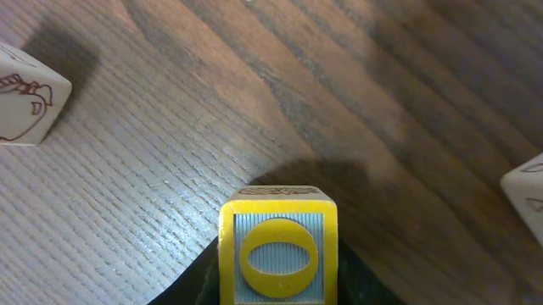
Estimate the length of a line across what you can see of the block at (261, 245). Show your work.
Actual size ≈ 3.1 cm
Opposite edges: (218, 245), (337, 245)
Size in the image = 337 - 218 = 119 px
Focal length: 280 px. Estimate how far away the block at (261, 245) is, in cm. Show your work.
Depth = focal length · actual size / size in the image = 280 · 3.1 / 119 = 7.3 cm
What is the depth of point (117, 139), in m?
0.11
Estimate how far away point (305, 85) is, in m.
0.10
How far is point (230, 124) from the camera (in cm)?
10.3
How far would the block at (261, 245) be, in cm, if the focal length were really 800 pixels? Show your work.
Depth = focal length · actual size / size in the image = 800 · 3.1 / 119 = 20.8 cm
